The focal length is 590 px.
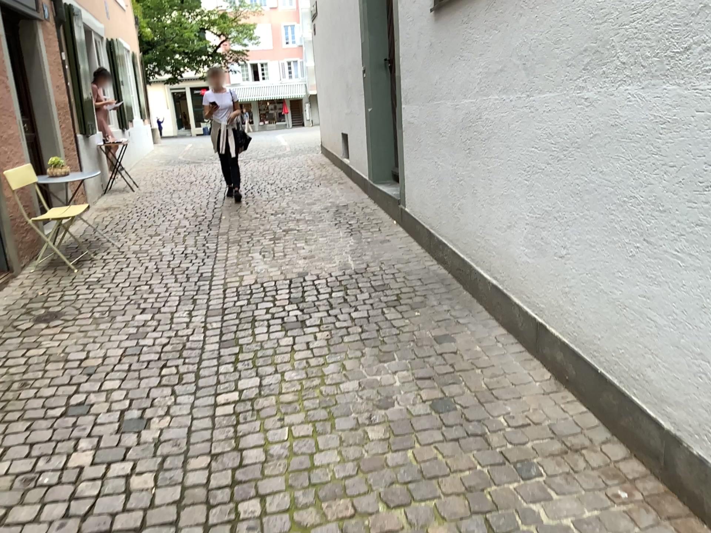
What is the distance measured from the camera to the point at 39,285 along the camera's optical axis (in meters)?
4.41

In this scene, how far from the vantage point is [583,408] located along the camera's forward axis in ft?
7.73

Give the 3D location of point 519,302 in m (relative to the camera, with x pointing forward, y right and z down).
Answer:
(2.93, 0.84, 0.18)

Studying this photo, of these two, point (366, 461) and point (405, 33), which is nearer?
point (366, 461)

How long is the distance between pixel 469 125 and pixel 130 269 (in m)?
2.91

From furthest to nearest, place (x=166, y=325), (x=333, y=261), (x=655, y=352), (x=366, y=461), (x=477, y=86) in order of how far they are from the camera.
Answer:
(x=333, y=261), (x=166, y=325), (x=477, y=86), (x=366, y=461), (x=655, y=352)

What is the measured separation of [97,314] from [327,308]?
150cm

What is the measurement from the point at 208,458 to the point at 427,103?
9.73ft

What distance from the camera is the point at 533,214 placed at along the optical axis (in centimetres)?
270

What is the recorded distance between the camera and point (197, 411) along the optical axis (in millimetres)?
2629

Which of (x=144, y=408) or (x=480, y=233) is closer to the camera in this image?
(x=144, y=408)

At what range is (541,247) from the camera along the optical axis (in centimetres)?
265

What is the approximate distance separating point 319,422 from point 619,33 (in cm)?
181

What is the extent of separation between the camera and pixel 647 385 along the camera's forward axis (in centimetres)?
197

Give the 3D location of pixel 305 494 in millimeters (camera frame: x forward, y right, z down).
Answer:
(2031, -151, 781)

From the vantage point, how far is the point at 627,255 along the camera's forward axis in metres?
2.02

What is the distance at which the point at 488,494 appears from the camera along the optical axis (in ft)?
6.34

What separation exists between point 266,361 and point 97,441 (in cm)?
90

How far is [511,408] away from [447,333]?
789 mm

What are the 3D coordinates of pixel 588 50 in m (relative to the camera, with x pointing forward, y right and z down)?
(2.13, 0.86, -0.78)

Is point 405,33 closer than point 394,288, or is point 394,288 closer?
point 394,288

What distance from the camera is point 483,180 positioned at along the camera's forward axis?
328 cm

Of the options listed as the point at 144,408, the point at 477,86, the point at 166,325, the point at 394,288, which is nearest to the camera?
the point at 144,408
